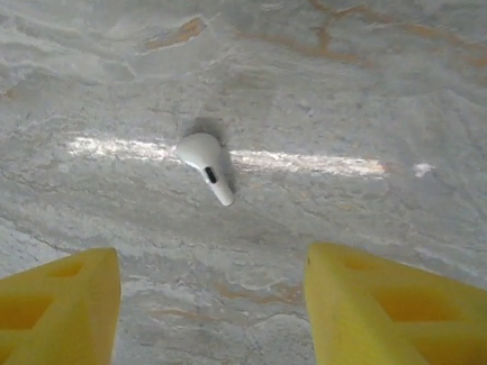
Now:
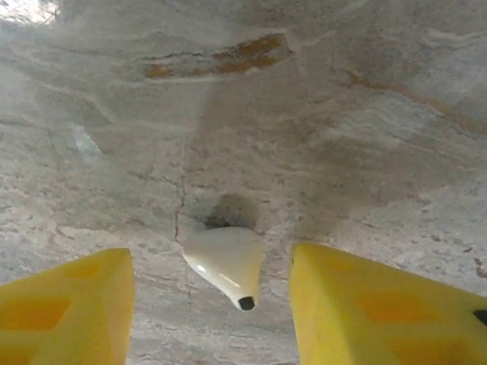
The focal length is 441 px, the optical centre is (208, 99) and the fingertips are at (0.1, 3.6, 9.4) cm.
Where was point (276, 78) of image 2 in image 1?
[203, 39]
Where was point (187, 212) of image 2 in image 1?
[180, 133]
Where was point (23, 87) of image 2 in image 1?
[97, 63]
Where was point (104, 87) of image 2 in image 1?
[130, 57]
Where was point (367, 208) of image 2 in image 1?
[276, 117]
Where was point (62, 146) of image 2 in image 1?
[115, 95]
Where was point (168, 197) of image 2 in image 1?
[168, 123]
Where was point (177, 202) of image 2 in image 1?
[174, 126]
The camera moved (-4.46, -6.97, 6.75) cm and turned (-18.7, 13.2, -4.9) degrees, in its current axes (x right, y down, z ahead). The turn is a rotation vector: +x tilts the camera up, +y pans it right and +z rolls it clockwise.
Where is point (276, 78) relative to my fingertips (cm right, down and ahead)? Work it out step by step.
Same point in image 1: (203, 39)
Lens distortion: small
Without the rotation = (203, 39) rotated by (18.7, -13.2, 4.9) degrees = (105, -130)
Disparity in y = -130 - 78 = -208 px
Pixels from centre = -130 - 99 = -229 px
Depth = (focal length * move down - pixels from centre * move ahead) / disparity = (441 * (-6.97) - (-229) * 6.75) / (-208) = (-3073.77 - (-1545.75)) / (-208) = -1528.02 / (-208) = 7.3 cm
Right of the camera = (x - centre x) * depth / focal length = (276 - 208) * 7.3 / 441 = 1.1 cm
Down from the camera = (y - centre y) * depth / focal length = (78 - 99) * 7.3 / 441 = -0.3 cm
Offset = (right, down, depth) - fingertips = (1.1, -0.3, 7.3) - (0.1, 3.6, 9.4) = (1.0, -3.9, -2.1) cm
Between the fingers? no
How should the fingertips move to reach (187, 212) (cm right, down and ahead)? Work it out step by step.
Same point in image 1: (180, 133)
Lens distortion: small
Without the rotation = (180, 133) rotated by (18.7, -13.2, 4.9) degrees = (75, -23)
Disparity in y = -23 - 212 = -235 px
Pixels from centre = -23 - 99 = -122 px
Depth = (focal length * move down - pixels from centre * move ahead) / disparity = (441 * (-6.97) - (-122) * 6.75) / (-235) = (-3073.77 - (-823.5)) / (-235) = -2250.27 / (-235) = 9.6 cm
Right of the camera = (x - centre x) * depth / focal length = (187 - 208) * 9.6 / 441 = -0.5 cm
Down from the camera = (y - centre y) * depth / focal length = (212 - 99) * 9.6 / 441 = 2.5 cm
Offset = (right, down, depth) - fingertips = (-0.5, 2.5, 9.6) - (0.1, 3.6, 9.4) = (-0.6, -1.1, 0.2) cm
Between the fingers? maybe
